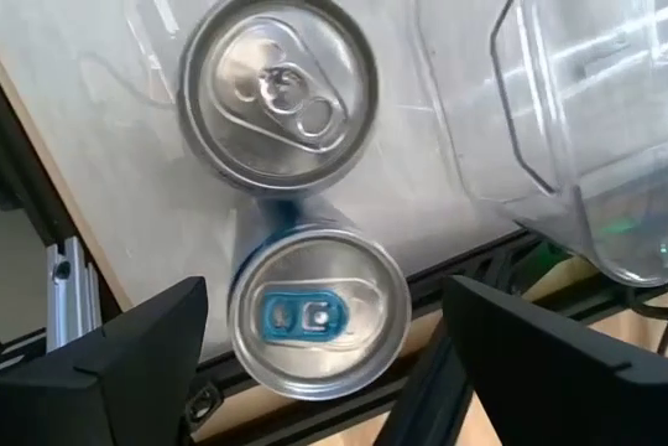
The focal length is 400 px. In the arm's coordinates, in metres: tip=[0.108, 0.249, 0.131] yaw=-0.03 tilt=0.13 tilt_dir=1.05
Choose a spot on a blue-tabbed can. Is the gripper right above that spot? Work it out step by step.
Blue-tabbed can: at (316, 311)
Going straight down, the gripper lands at: (322, 276)
Gap right in the image ≈ -0.002 m
Gap up in the image ≈ -0.011 m
Image right, in the arm's axes = (cos(yaw), sin(yaw)) = (cos(-0.03), sin(-0.03)) = (1.000, -0.030)
Image up, in the arm's axes = (-sin(yaw), cos(yaw)) = (0.030, 1.000)
Move = gap right * image right + gap up * image up = -0.002 * (1.000, -0.030) + (-0.011) * (0.030, 1.000) = (-0.002, -0.011) m
Goal = tip + move = (0.108, 0.249) + (-0.002, -0.011) = (0.106, 0.238) m
Length of the move = sqrt((-0.002)^2 + (-0.011)^2) = 0.011 m
Lined up (within 0.02 m)? 0.011 < 0.02, so yes
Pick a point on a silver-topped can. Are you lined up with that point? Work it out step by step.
Silver-topped can: at (278, 92)
Going straight down, the gripper lands at: (322, 276)
Gap right in the image ≈ -0.013 m
Gap up in the image ≈ 0.053 m
Image right, in the arm's axes = (cos(yaw), sin(yaw)) = (cos(-0.03), sin(-0.03)) = (1.000, -0.030)
Image up, in the arm's axes = (-sin(yaw), cos(yaw)) = (0.030, 1.000)
Move = gap right * image right + gap up * image up = -0.013 * (1.000, -0.030) + 0.053 * (0.030, 1.000) = (-0.011, 0.053) m
Goal = tip + move = (0.108, 0.249) + (-0.011, 0.053) = (0.097, 0.302) m
Length of the move = sqrt((-0.011)^2 + 0.053^2) = 0.054 m
Lined up (within 0.02 m)? 0.054 >= 0.02, so no
